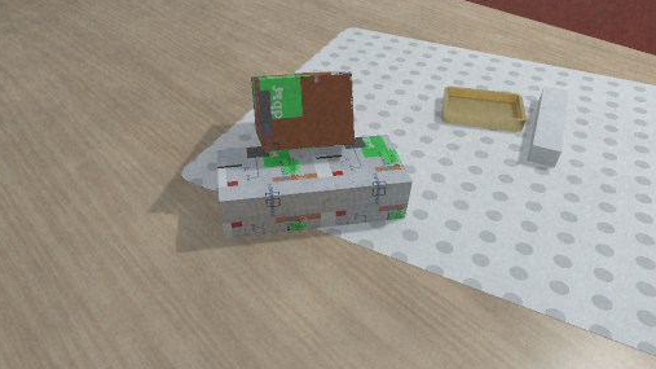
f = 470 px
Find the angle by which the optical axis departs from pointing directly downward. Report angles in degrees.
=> 50
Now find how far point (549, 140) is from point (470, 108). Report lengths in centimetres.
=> 7.9
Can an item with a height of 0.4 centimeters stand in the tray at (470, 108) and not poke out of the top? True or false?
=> true
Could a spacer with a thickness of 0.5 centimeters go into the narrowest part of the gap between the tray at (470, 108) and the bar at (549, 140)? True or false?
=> true
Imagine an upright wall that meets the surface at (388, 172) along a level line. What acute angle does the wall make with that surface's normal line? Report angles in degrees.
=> 0
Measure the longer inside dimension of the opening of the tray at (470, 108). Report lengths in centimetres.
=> 6.1
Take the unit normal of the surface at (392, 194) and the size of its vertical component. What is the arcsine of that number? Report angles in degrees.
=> 0
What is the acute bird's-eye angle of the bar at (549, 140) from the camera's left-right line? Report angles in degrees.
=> 67
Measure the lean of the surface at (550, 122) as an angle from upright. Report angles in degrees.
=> 90
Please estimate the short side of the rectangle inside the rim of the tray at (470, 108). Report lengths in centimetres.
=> 4.1
